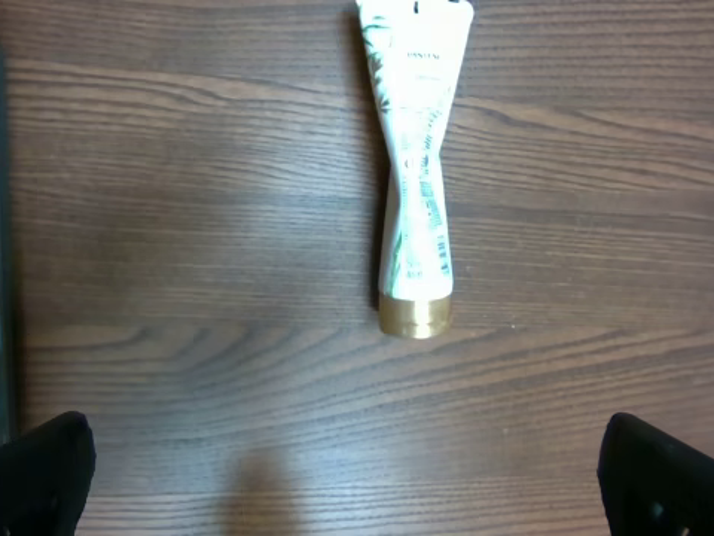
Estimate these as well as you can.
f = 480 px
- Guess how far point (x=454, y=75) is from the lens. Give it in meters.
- Roughly 0.297 m from the viewpoint.
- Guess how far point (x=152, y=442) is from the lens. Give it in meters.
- Roughly 0.324 m from the viewpoint.
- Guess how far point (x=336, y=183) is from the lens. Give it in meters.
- Roughly 0.326 m from the viewpoint.
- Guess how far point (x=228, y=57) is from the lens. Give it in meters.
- Roughly 0.301 m from the viewpoint.
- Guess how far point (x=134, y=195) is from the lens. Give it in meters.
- Roughly 0.301 m from the viewpoint.
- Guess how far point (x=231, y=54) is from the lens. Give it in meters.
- Roughly 0.301 m from the viewpoint.
